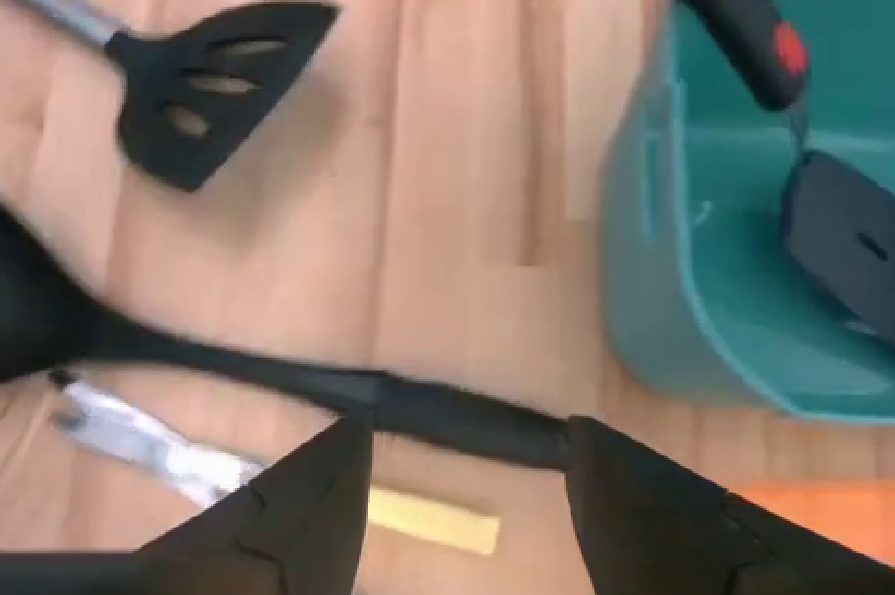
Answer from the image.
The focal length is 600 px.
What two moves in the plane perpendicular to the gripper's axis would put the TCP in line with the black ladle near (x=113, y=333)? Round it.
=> Move 16 cm to the left and 4 cm down.
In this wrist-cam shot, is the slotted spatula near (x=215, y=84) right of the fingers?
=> nope
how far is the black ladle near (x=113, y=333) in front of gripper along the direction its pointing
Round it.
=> 17 cm from the fingertips.
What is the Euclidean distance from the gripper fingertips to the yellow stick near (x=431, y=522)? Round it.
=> Looks like 18 cm.
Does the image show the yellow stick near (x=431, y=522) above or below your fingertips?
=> The yellow stick near (x=431, y=522) appears below the fingertips in the image.
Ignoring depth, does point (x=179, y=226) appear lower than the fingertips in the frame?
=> Nope.
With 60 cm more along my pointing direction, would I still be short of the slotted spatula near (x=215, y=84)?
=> nope
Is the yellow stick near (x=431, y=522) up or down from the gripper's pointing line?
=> You'd move down.
